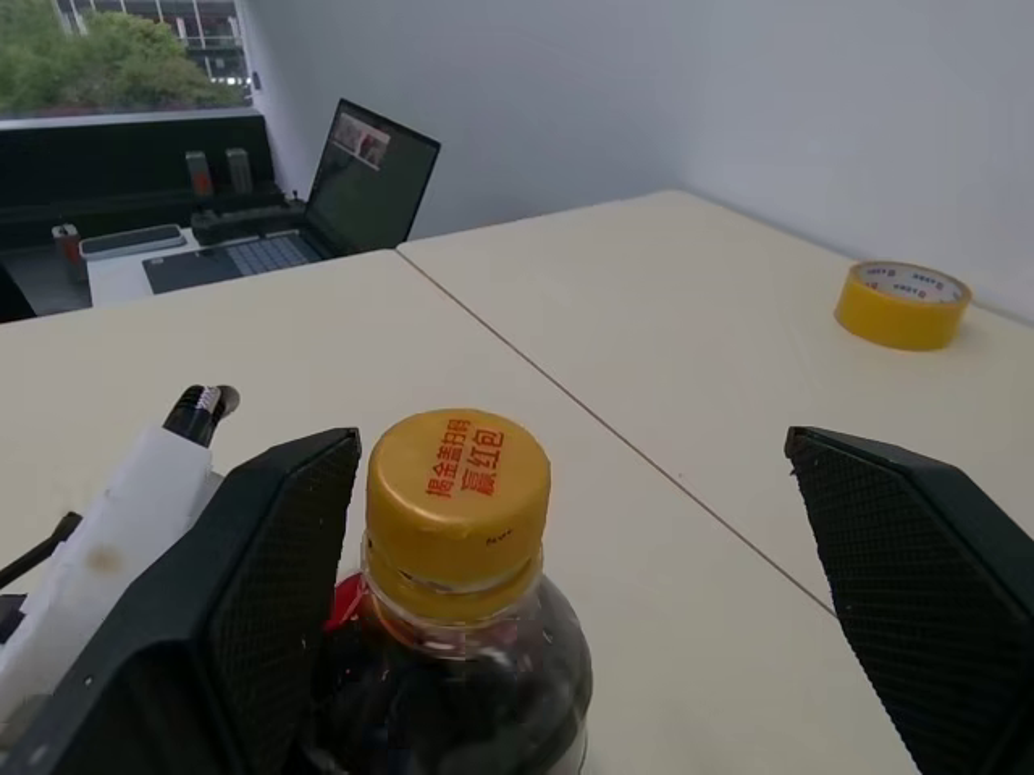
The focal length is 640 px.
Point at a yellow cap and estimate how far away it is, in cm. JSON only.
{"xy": [458, 485], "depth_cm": 9.5}
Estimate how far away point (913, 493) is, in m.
0.073
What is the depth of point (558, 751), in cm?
12.0
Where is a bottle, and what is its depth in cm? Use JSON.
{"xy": [454, 670], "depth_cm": 10.7}
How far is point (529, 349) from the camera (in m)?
0.486
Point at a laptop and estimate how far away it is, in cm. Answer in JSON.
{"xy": [375, 170], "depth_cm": 94.6}
